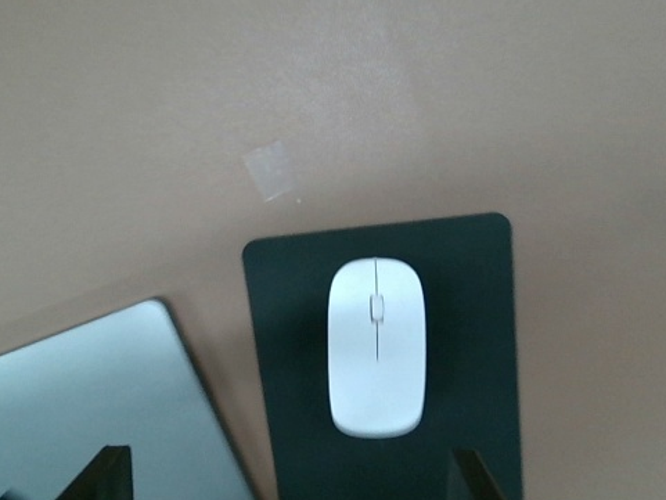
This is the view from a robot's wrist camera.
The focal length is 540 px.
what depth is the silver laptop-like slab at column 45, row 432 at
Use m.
0.334 m or so.

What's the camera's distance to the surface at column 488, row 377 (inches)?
I'd estimate 13.5 in.

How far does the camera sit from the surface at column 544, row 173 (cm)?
The depth is 31.6 cm.

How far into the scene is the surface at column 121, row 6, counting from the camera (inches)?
Estimated at 11.7 in.

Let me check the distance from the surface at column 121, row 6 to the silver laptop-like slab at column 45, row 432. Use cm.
Just about 26.3 cm.

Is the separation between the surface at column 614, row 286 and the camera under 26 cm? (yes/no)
No.

